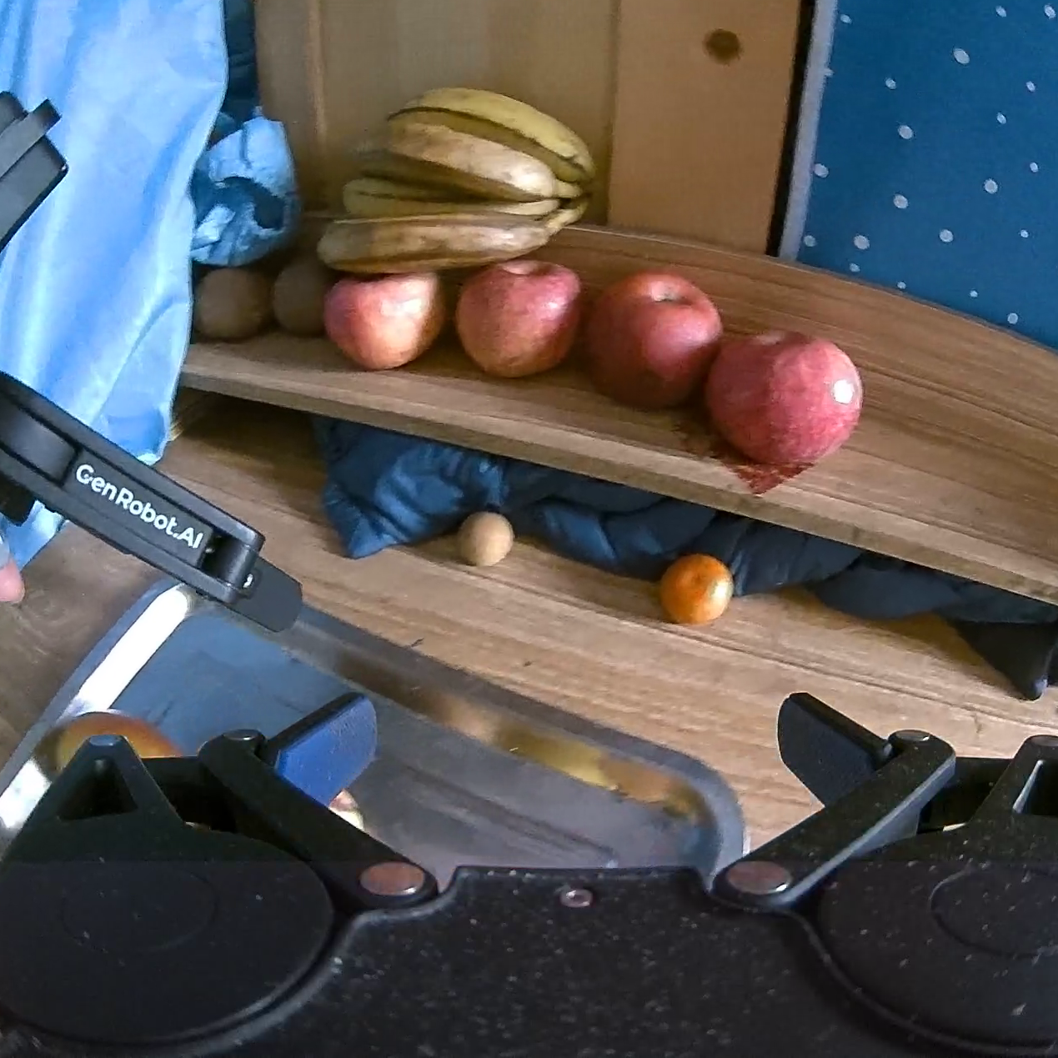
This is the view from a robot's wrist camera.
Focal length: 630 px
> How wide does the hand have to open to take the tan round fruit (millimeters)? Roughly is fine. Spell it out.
thirty millimetres
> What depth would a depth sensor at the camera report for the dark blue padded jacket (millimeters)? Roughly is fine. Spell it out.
three hundred sixteen millimetres
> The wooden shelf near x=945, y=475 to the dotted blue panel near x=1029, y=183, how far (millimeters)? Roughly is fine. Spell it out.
one hundred sixty-four millimetres
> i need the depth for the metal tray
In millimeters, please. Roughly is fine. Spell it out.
two hundred fifty-eight millimetres
